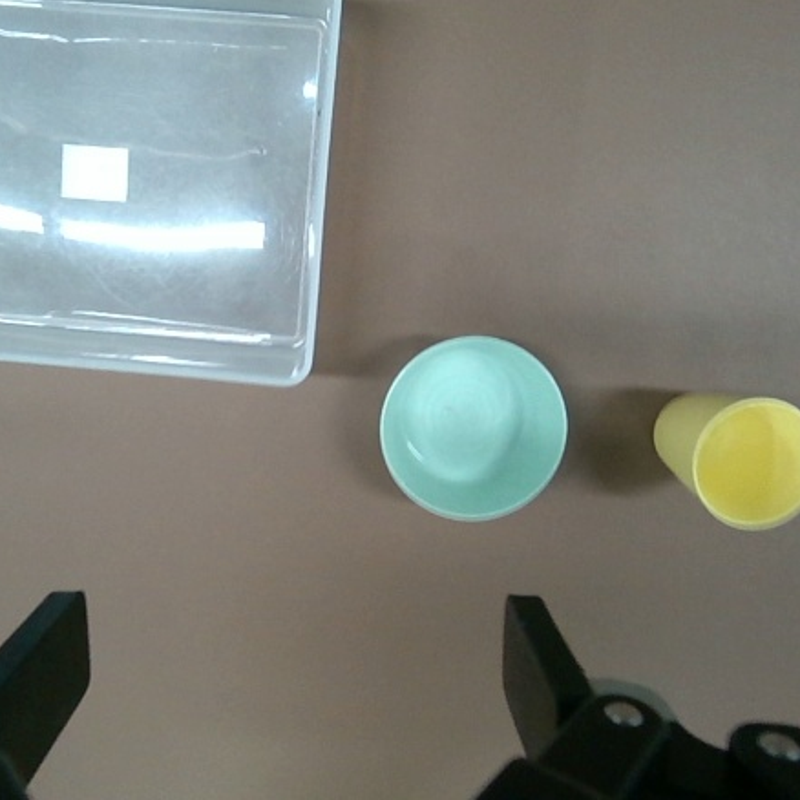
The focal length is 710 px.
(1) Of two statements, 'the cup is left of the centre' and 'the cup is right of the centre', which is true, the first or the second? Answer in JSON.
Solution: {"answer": "the second"}
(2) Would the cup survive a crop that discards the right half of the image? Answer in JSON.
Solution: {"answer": "no"}
